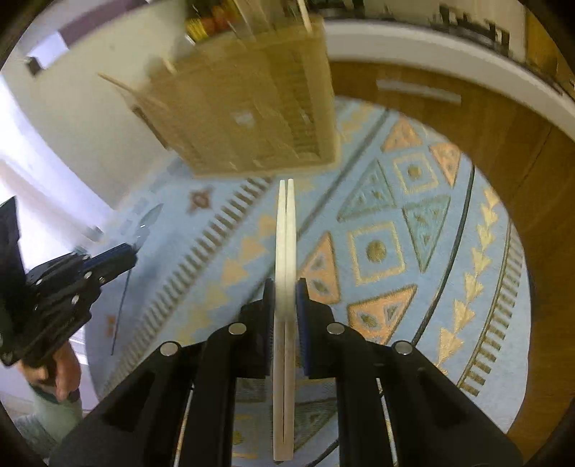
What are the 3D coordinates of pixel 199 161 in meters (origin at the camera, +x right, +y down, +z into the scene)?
(-0.100, -0.084, 0.234)

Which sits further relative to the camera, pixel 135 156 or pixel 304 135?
pixel 135 156

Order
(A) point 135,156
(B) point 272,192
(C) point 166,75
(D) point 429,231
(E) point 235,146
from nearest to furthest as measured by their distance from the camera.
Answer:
(C) point 166,75 → (D) point 429,231 → (E) point 235,146 → (B) point 272,192 → (A) point 135,156

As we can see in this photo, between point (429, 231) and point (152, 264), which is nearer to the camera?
point (429, 231)

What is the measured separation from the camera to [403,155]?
20.9cm

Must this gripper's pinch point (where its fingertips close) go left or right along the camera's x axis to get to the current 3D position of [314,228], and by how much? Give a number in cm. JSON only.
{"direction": "right", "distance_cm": 2.4}

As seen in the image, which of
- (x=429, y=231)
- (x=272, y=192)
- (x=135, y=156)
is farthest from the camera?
(x=135, y=156)

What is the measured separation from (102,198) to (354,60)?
64.8 centimetres

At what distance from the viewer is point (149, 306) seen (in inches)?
7.76

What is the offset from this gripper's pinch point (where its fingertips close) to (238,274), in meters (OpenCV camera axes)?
(-0.044, 0.000, 0.062)

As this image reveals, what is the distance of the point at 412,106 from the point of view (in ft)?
0.904

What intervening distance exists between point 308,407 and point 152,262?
0.718ft

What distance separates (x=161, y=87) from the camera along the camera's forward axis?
136mm

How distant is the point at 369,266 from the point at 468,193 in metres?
0.141

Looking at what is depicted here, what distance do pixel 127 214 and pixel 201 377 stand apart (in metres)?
0.325

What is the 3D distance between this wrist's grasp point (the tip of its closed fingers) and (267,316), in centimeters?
4.5

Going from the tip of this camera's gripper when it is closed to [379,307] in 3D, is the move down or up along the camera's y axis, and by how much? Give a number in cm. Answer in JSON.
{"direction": "down", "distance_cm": 2.0}

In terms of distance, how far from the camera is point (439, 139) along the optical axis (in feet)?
0.683

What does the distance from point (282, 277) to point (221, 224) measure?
122mm

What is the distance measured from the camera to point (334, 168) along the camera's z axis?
22.0 cm

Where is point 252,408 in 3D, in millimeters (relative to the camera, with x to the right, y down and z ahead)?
(-27, 140, 134)

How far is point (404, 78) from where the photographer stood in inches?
9.31

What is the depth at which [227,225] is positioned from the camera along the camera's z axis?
21.9 centimetres

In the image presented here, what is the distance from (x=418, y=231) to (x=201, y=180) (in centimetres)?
25.0

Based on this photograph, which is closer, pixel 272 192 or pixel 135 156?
pixel 272 192

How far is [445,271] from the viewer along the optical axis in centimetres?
14.8

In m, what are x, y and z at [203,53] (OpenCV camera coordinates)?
(-0.059, -0.129, 0.110)
